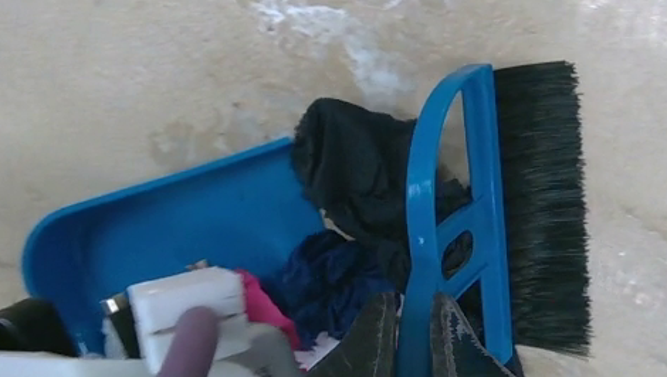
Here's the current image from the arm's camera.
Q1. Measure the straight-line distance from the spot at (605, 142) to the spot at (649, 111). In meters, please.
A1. ~0.016m

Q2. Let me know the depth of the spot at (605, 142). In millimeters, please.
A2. ~193mm

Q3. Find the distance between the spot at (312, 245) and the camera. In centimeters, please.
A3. ~22.6cm

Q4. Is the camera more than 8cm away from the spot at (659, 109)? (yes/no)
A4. Yes

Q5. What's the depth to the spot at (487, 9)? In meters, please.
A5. ~0.192m

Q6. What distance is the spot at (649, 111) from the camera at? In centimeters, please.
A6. ~18.6cm

